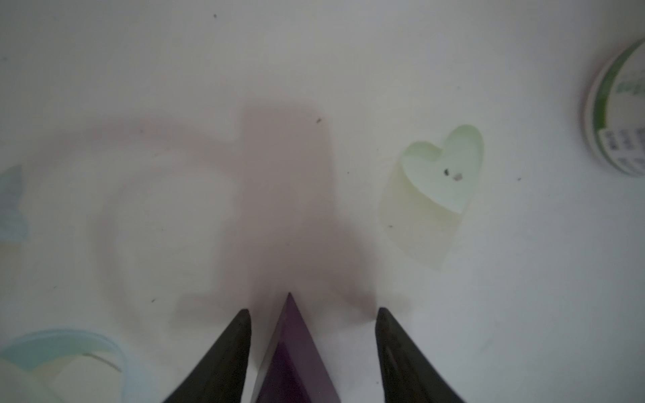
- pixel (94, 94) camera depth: 94 millimeters.
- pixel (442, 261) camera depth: 101 millimeters.
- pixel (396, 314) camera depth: 104 millimeters.
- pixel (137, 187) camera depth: 98 millimeters.
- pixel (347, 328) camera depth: 105 millimeters.
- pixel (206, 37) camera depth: 91 millimeters.
